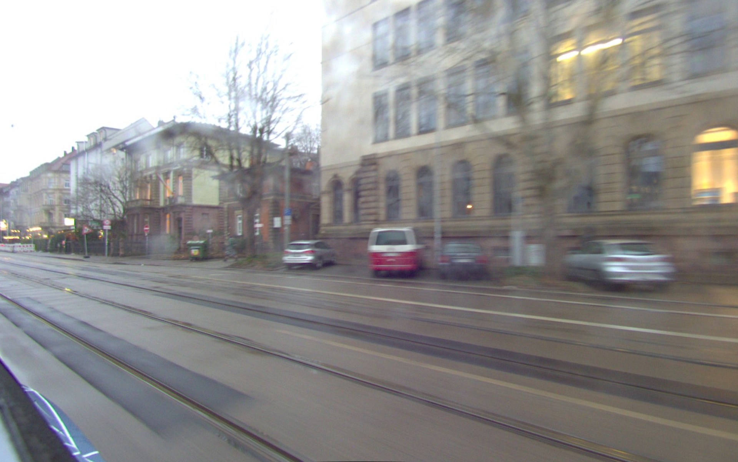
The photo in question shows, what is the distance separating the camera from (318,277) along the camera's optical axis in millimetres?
16400

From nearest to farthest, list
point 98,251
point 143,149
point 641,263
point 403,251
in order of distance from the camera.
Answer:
point 641,263 < point 403,251 < point 98,251 < point 143,149

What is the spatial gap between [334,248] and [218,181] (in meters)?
16.7

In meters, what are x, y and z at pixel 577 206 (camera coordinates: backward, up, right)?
(-16.99, 0.98, 9.51)

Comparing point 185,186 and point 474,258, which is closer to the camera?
point 474,258

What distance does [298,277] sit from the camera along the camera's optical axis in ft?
53.9

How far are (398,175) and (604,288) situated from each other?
593 inches

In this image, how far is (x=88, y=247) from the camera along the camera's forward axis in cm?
4243

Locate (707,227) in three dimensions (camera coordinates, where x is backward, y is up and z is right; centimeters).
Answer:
(-1375, 7, 1233)

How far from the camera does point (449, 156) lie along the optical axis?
67.4 feet

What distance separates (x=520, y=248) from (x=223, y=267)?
1685 cm

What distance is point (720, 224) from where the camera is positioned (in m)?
13.6

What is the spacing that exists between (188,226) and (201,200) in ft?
10.1

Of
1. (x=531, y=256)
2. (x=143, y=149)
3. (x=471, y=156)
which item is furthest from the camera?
(x=143, y=149)

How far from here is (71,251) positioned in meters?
45.3

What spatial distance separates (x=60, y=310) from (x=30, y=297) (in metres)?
3.06

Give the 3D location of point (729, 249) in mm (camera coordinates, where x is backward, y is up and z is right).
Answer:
(-13447, -674, 12845)

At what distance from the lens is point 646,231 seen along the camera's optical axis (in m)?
14.8

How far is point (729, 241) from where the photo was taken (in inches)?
527

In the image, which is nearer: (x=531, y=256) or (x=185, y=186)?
(x=531, y=256)

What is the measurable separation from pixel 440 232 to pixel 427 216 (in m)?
1.52

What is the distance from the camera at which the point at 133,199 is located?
48.8 metres

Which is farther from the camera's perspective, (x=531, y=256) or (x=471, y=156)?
(x=471, y=156)
